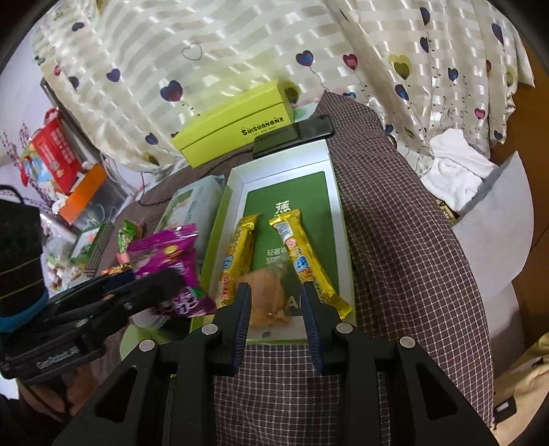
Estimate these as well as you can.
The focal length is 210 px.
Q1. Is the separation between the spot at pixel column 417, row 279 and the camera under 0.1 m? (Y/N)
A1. N

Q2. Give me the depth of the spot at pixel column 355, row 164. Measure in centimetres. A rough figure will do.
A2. Roughly 27 cm

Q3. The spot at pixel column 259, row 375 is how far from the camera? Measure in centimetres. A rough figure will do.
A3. Roughly 16 cm

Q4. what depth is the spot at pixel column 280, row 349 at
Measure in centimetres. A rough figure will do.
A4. Roughly 17 cm

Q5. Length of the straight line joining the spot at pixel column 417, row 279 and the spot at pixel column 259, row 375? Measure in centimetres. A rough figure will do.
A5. Roughly 16 cm

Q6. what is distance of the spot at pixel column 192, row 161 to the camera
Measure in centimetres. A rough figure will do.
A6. Roughly 47 cm

